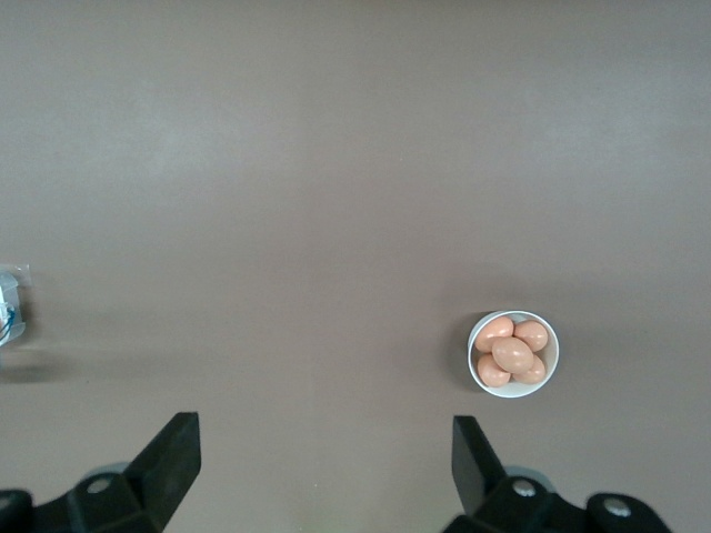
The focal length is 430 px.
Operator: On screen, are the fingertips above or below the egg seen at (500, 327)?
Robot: below
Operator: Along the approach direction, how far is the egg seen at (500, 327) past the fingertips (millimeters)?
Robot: 384 millimeters
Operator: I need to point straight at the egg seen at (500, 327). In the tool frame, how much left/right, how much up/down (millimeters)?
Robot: 198 millimeters right, then 61 millimeters down
